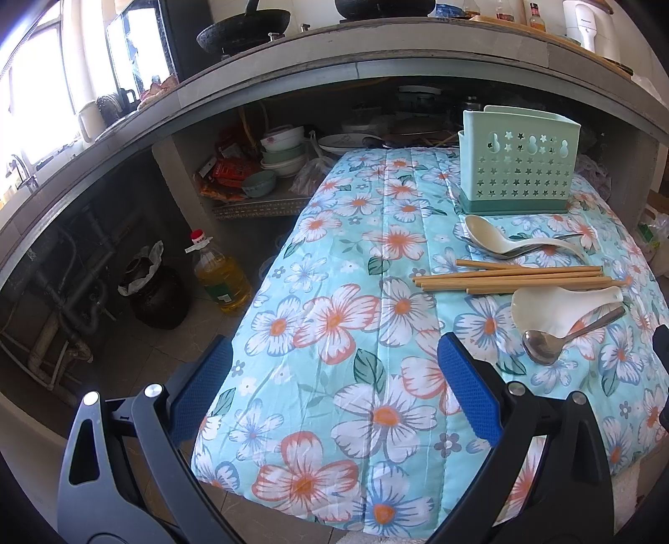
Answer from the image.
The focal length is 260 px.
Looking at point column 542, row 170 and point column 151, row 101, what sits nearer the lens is point column 542, row 170.
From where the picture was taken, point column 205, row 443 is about 147 millimeters away.
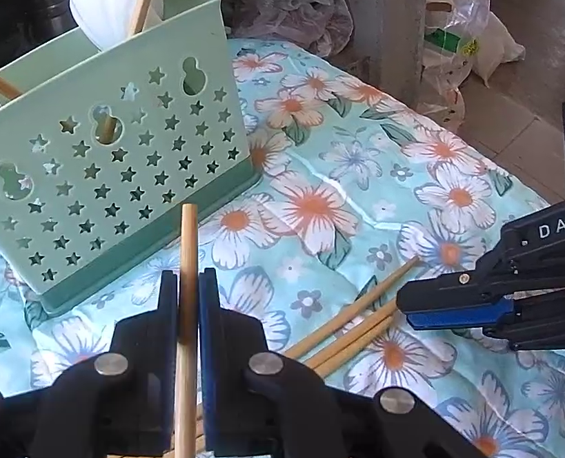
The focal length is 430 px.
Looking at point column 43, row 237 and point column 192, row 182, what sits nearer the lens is point column 43, row 237.
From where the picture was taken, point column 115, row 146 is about 216 millimeters away.
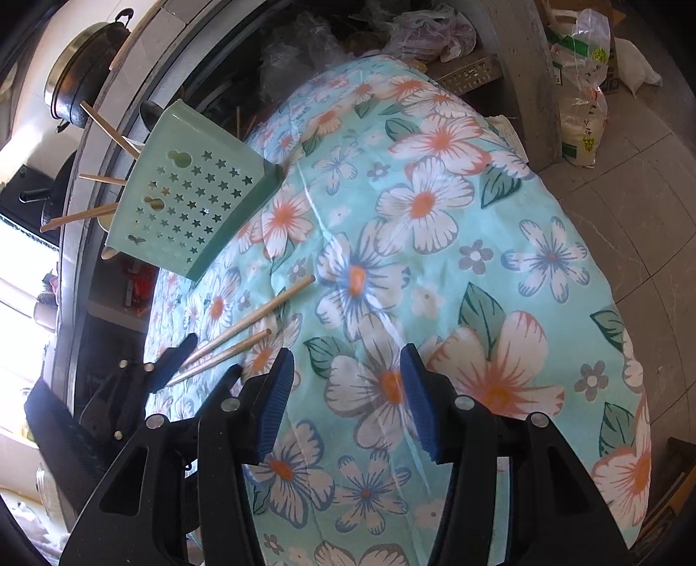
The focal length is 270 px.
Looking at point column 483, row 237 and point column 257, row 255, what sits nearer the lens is point column 483, row 237.
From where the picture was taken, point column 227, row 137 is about 211 millimeters away.
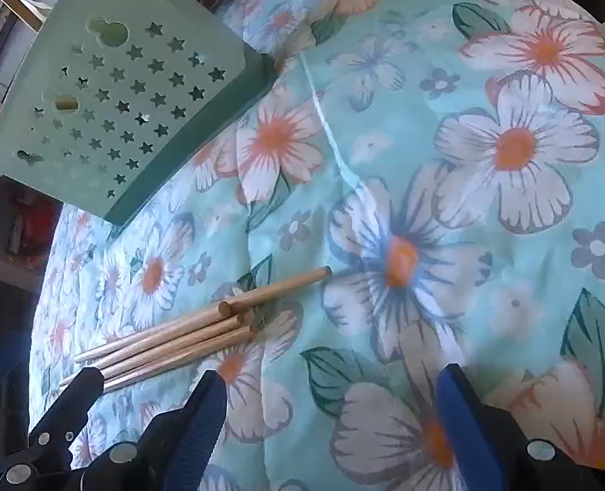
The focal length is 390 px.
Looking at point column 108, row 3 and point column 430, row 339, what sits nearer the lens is point column 430, row 339.
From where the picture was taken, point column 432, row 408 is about 107 millimeters away.
